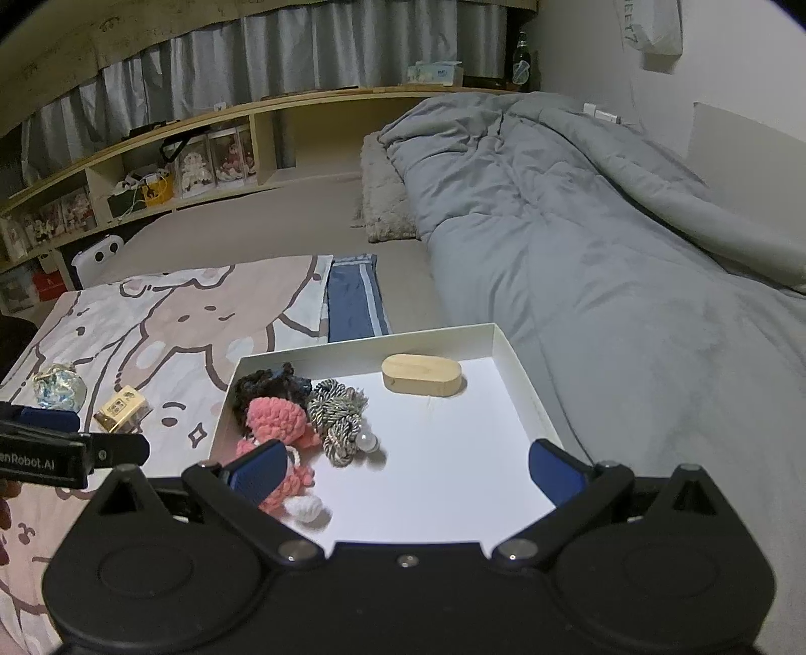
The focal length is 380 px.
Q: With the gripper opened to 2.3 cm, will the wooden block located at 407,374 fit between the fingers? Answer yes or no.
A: No.
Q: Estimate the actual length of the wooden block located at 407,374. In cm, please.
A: 9.2 cm.
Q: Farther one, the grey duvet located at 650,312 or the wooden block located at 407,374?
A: The wooden block.
